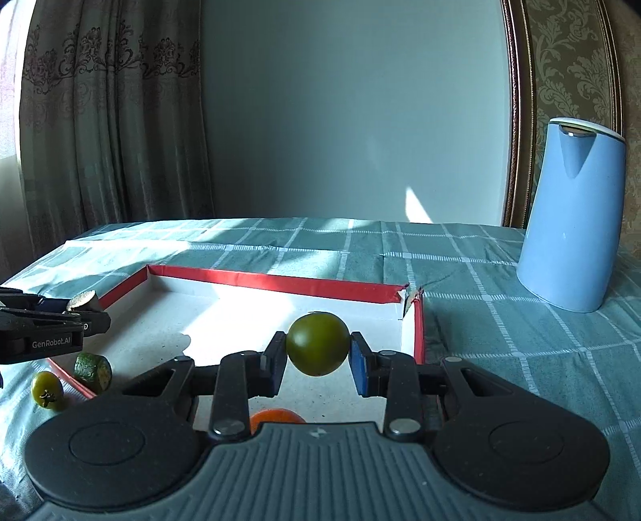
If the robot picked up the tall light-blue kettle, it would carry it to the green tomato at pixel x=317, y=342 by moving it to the left in the frame.
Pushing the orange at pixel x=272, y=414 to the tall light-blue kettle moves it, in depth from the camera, farther
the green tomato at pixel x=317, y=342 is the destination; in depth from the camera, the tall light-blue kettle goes closer
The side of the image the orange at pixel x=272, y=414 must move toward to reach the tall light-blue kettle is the right.
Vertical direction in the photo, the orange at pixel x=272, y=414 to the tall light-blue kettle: up.
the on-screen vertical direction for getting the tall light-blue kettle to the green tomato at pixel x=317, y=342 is down
